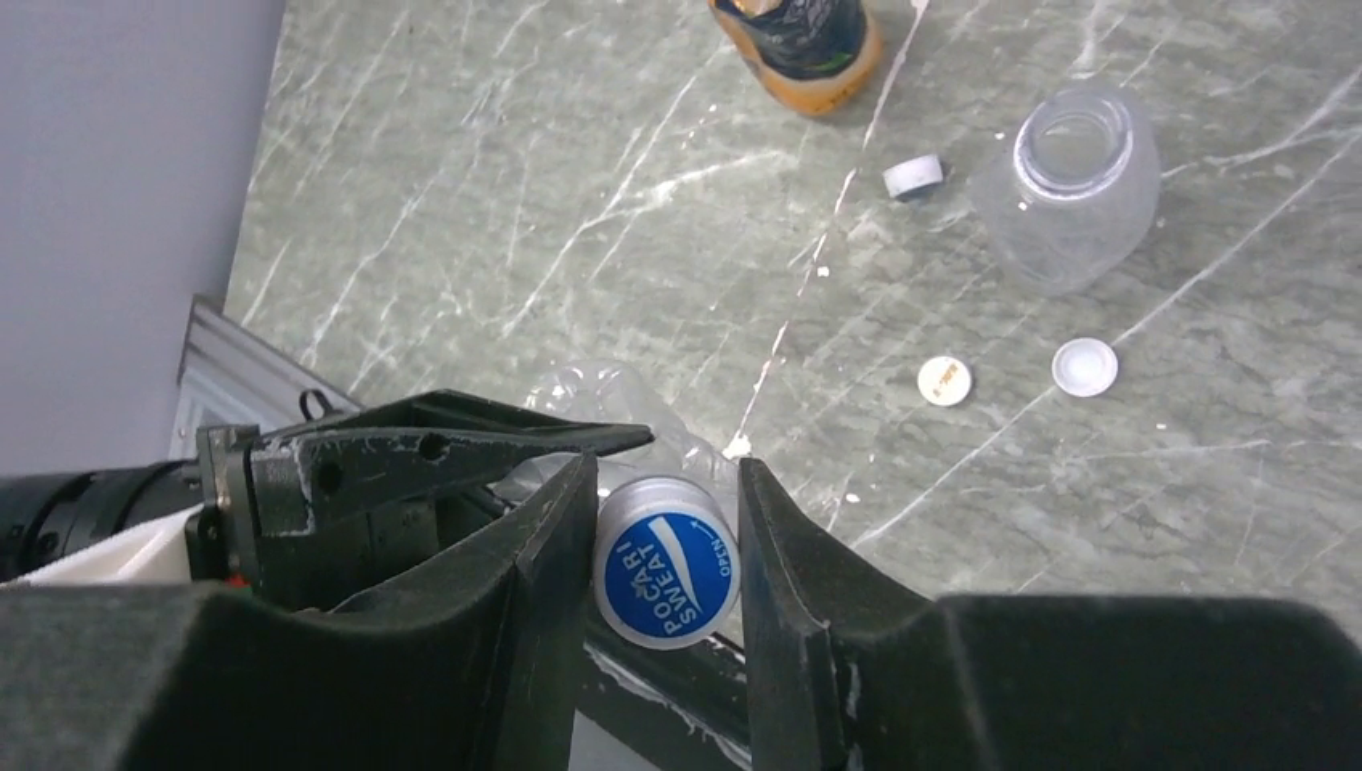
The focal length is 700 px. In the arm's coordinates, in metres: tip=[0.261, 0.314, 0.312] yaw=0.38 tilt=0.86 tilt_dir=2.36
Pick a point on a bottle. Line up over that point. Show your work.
Bottle: at (1065, 188)
Spot straight below the gripper: (897, 368)
Gap right in the picture ≈ 0.078 m
Gap up in the picture ≈ 0.071 m
Picture right, in the arm's axes = (cos(yaw), sin(yaw)) = (cos(0.38), sin(0.38)) = (0.929, 0.371)
Picture up, in the arm's axes = (-sin(yaw), cos(yaw)) = (-0.371, 0.929)
Move = gap right × picture right + gap up × picture up = 0.078 × (0.929, 0.371) + 0.071 × (-0.371, 0.929) = (0.046, 0.095) m
Target = tip + move = (0.261, 0.314) + (0.046, 0.095) = (0.307, 0.409) m
Distance to move = √(0.046² + 0.095²) = 0.106 m
Lined up before moving (within 0.02 m)? 0.106 ≥ 0.02, so no
